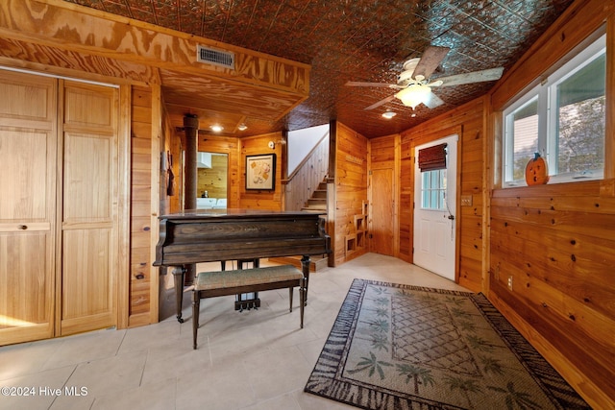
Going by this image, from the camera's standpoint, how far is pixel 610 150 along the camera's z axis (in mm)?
1329

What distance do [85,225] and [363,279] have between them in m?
3.15

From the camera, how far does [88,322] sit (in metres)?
2.01

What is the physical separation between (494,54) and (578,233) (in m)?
1.69

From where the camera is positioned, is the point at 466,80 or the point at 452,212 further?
the point at 452,212

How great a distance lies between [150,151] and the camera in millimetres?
2170

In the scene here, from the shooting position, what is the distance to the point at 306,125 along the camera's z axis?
4570mm

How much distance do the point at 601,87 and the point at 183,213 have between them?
319 centimetres

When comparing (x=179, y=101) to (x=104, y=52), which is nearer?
(x=104, y=52)

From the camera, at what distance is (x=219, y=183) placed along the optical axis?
7.94 m

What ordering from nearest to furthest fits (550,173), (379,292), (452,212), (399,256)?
(550,173) → (379,292) → (452,212) → (399,256)

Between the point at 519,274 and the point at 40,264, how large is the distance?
4.00m

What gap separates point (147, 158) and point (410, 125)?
3.99 m

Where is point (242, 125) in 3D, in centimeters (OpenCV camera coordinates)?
(-116, -143, 434)

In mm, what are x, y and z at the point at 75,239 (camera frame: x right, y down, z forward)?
(-1893, 282, 1974)

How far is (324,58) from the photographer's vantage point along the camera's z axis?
2266mm

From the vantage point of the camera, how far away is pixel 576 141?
1721 millimetres

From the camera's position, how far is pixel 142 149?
2.15 metres

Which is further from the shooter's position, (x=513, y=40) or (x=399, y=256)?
(x=399, y=256)

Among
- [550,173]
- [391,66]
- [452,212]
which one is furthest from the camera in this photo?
[452,212]

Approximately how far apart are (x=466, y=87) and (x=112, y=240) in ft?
13.1

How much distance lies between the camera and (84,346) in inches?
72.2

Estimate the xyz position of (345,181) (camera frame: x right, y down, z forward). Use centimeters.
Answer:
(68, -42, 436)
